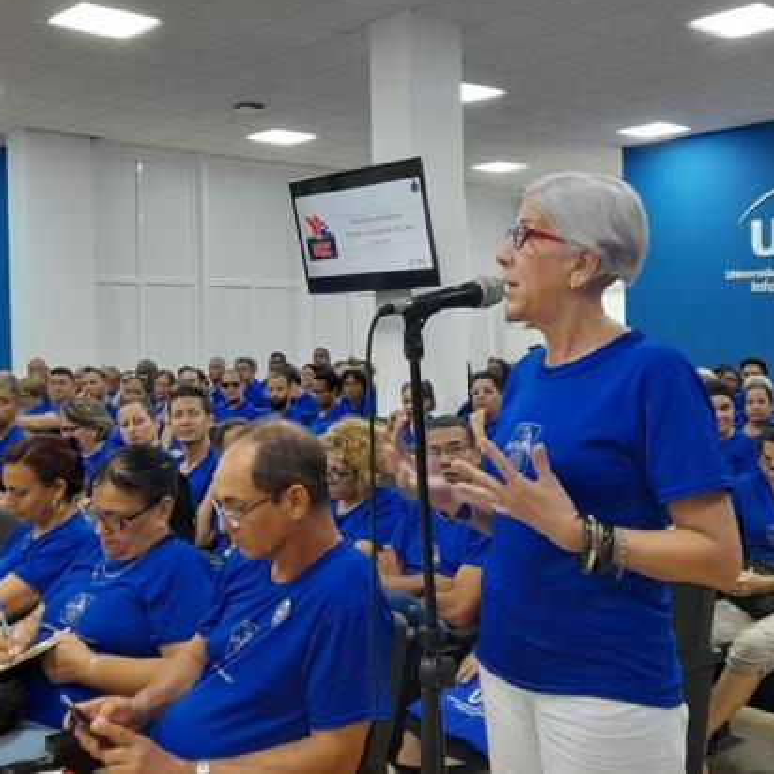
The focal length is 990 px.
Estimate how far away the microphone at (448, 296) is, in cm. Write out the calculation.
Edge pixels: (377, 310), (504, 289)
Actual size parallel to the image plane ≈ 19.6 cm
Apparent size = √((504 - 377)² + (310 - 289)²) = 129 px
Depth = focal length × actual size / apparent size = 990 × 19.6 / 129 = 150.4 cm
